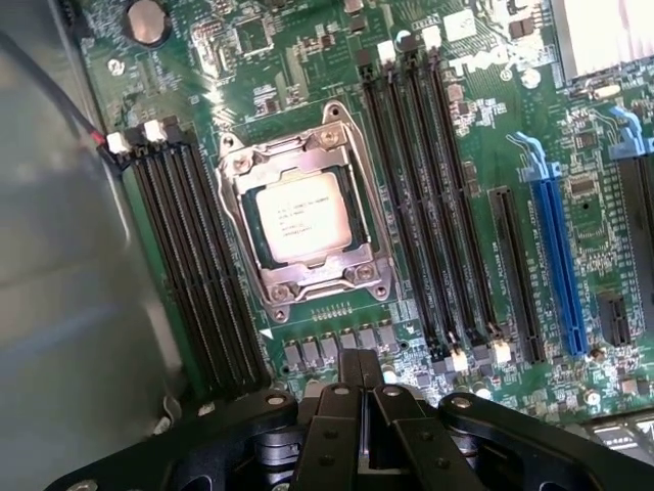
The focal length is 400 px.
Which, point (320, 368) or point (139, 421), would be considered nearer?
point (139, 421)

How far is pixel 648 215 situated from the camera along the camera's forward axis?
0.182 metres

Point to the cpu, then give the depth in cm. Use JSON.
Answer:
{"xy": [302, 216], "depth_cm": 20.1}

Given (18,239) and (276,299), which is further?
(276,299)

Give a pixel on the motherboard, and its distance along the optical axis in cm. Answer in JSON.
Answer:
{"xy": [491, 132], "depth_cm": 19.3}

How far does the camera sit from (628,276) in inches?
7.78

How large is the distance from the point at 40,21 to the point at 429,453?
0.786 feet

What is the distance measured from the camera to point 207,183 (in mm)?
207

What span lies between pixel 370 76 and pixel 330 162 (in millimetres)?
43

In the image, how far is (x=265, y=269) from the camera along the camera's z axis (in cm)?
20.9

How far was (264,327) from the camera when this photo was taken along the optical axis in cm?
22.1

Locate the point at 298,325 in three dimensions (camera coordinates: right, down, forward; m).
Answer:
(-0.015, 0.041, 0.218)

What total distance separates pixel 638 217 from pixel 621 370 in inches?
3.17

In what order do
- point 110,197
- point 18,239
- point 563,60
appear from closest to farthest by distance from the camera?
point 18,239 → point 563,60 → point 110,197

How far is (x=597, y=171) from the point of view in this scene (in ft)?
0.627

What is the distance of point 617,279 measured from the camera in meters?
0.199

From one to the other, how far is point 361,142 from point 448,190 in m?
0.048

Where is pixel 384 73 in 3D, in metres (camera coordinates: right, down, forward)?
(0.026, -0.080, 0.181)

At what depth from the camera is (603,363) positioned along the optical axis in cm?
20.5
